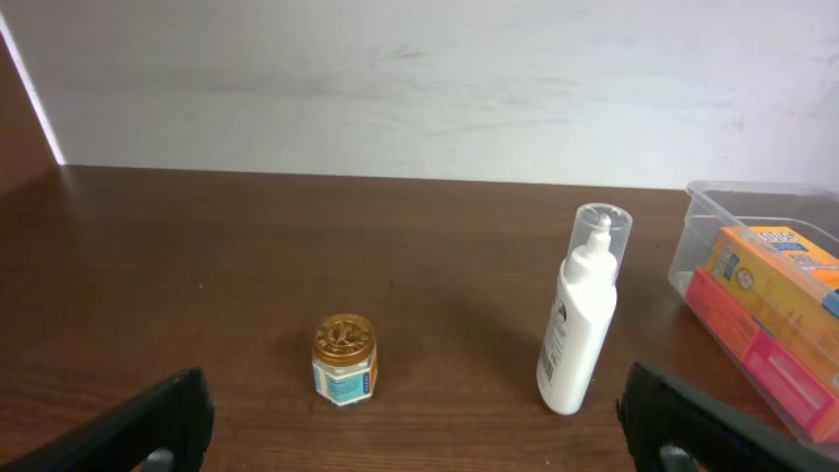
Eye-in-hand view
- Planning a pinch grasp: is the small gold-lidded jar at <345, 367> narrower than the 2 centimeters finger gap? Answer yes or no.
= no
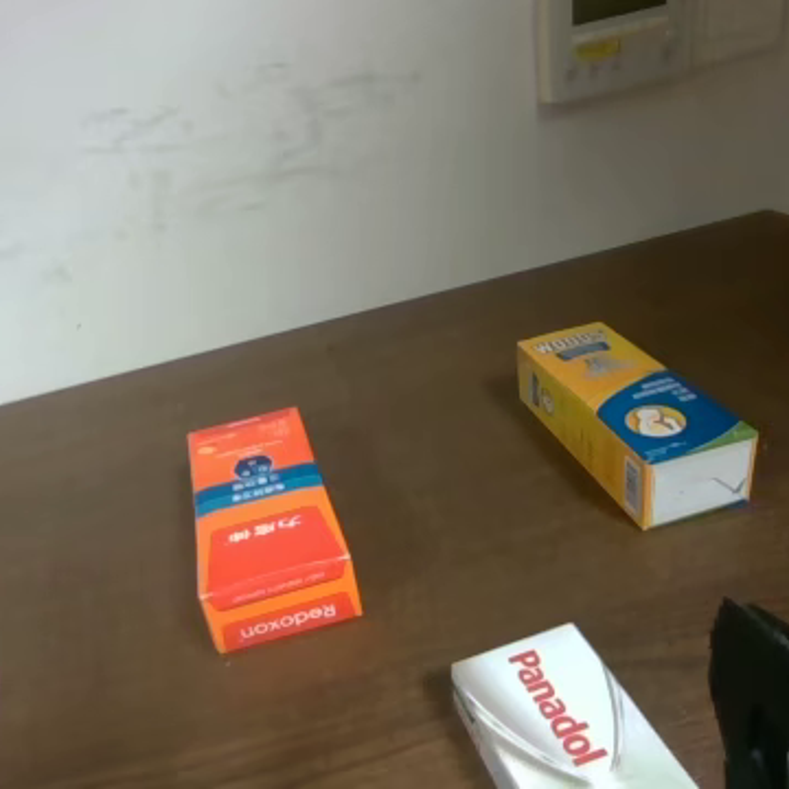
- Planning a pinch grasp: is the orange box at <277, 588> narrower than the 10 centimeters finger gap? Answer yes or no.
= yes
